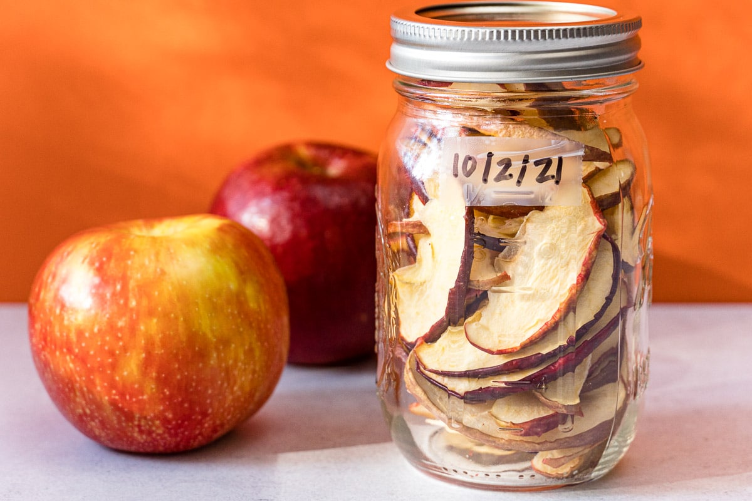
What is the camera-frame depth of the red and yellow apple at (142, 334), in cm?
57.3
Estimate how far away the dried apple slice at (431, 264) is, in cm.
54.8
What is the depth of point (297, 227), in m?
0.649
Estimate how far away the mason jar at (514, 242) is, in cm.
54.4
